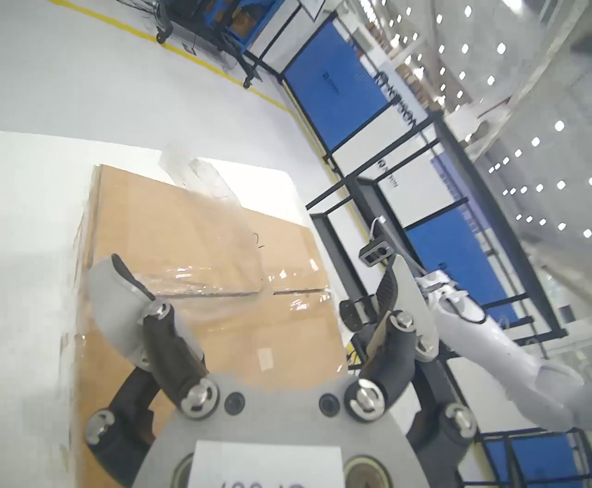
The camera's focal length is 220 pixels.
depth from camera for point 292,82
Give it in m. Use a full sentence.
From the lens, point 292,82 is about 3.21 meters away.
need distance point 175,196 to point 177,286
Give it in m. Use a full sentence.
The distance of point 175,196 from point 177,286 is about 0.10 meters.
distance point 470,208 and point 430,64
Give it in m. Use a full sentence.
Point 470,208 and point 430,64 are 2.51 meters apart.
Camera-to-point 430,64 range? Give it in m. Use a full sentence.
The depth at point 430,64 is 3.13 meters.
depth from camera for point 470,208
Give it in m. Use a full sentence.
From the viewpoint of this photo, point 470,208 is 2.32 meters away.
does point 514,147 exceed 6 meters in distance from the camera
no
